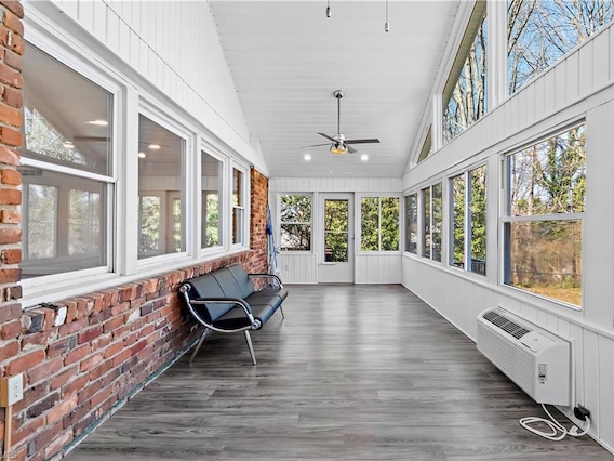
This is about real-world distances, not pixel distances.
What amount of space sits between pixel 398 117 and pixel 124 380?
5.29 meters

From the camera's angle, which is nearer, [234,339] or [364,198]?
[234,339]

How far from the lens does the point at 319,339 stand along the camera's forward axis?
160 inches

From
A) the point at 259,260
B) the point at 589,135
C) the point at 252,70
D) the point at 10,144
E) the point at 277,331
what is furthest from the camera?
the point at 259,260

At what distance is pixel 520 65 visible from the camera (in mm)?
3248

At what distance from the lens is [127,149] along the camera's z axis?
2683 millimetres

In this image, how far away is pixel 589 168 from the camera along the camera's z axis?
2.25 metres

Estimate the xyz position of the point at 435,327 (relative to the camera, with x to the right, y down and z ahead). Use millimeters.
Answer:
(1559, 1175, 4515)

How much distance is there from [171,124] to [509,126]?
3.07 m

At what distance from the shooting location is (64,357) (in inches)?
79.4

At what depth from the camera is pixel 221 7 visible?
4.36 metres

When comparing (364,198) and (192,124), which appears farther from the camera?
(364,198)

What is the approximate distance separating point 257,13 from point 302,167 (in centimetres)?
353

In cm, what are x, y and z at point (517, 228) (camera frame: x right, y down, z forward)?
(189, -1, 331)

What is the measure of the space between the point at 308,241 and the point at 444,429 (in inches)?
243

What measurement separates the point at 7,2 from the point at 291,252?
270 inches

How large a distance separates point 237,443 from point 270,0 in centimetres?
442

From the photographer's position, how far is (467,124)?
177 inches

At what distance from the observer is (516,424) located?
7.57 ft

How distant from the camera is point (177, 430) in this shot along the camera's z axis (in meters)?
2.29

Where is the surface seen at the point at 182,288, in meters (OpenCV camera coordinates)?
(-1.10, 0.51, 3.33)

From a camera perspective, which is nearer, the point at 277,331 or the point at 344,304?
the point at 277,331

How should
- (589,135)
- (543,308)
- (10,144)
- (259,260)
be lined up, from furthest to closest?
(259,260), (543,308), (589,135), (10,144)
